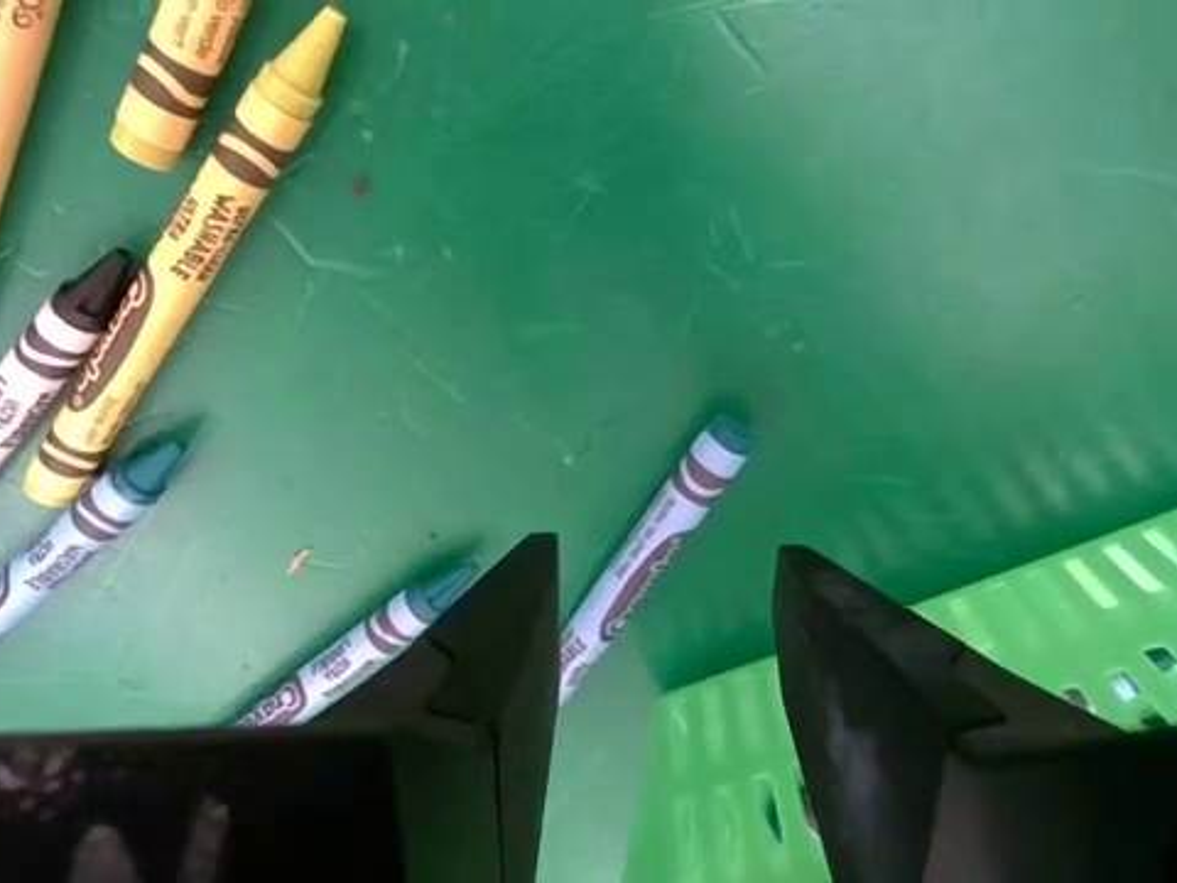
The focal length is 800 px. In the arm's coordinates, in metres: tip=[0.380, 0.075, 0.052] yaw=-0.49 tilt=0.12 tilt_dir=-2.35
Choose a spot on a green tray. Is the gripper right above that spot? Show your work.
Green tray: pixel (1080, 641)
Going straight down, the gripper lands at: (661, 483)
Offset right in the picture ≈ 0.069 m
Offset up in the picture ≈ -0.020 m
Picture right, in the arm's axes = (cos(yaw), sin(yaw)) = (cos(-0.49), sin(-0.49)) = (0.882, -0.471)
Picture up, in the arm's axes = (-sin(yaw), cos(yaw)) = (0.471, 0.882)
Move = offset right × picture right + offset up × picture up = 0.069 × (0.882, -0.471) + (-0.020) × (0.471, 0.882) = (0.051, -0.050) m
New position = tip + move = (0.380, 0.075) + (0.051, -0.050) = (0.431, 0.025) m
Distance to move = √(0.051² + (-0.050)²) = 0.071 m
Lined up (within 0.02 m)? 0.071 ≥ 0.02, so no
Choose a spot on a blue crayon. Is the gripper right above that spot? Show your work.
Blue crayon: pixel (651, 553)
Going straight down, the gripper lands at: (661, 483)
Offset right in the picture ≈ -0.001 m
Offset up in the picture ≈ -0.013 m
Picture right, in the arm's axes = (cos(yaw), sin(yaw)) = (cos(-0.49), sin(-0.49)) = (0.882, -0.471)
Picture up, in the arm's axes = (-sin(yaw), cos(yaw)) = (0.471, 0.882)
Move = offset right × picture right + offset up × picture up = -0.001 × (0.882, -0.471) + (-0.013) × (0.471, 0.882) = (-0.007, -0.011) m
New position = tip + move = (0.380, 0.075) + (-0.007, -0.011) = (0.373, 0.064) m
Distance to move = √((-0.007)² + (-0.011)²) = 0.013 m
Lined up (within 0.02 m)? 0.013 < 0.02, so yes
